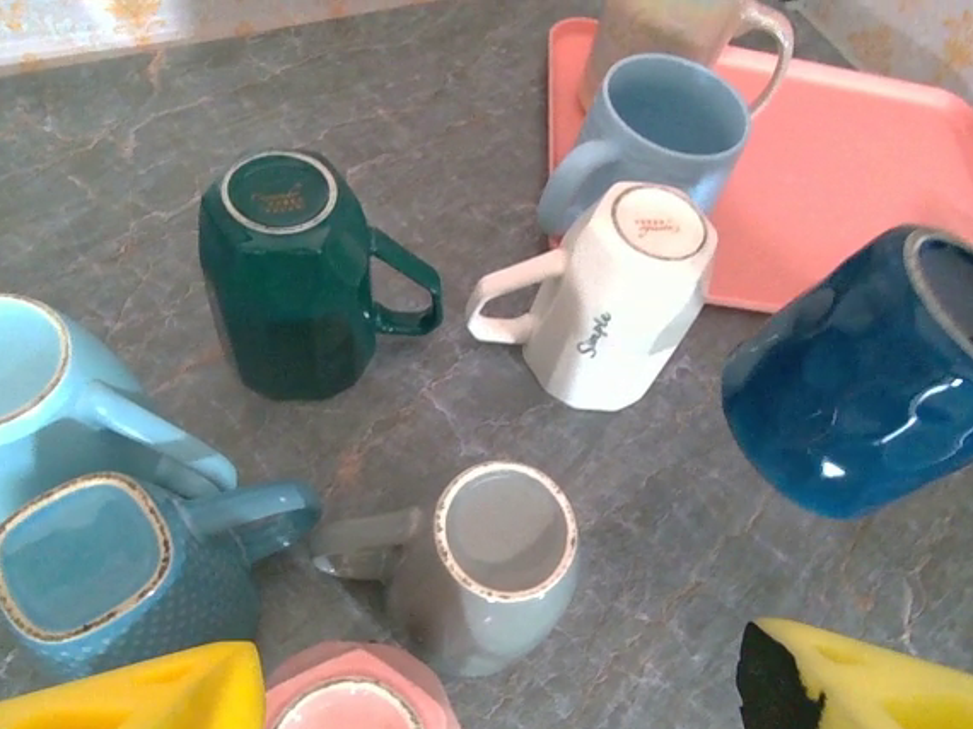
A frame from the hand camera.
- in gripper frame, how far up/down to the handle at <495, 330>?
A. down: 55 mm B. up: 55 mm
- A. down: 55 mm
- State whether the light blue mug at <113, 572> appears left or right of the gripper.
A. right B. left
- B. left
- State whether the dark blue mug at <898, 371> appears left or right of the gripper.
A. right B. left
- A. right
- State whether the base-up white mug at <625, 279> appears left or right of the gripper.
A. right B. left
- A. right
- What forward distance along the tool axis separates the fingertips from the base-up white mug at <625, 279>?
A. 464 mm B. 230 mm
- B. 230 mm
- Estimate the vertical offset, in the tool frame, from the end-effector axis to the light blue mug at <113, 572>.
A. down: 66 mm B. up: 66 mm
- A. down: 66 mm
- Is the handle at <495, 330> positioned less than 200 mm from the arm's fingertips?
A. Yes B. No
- B. No
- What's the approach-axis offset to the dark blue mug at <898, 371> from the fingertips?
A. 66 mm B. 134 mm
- B. 134 mm
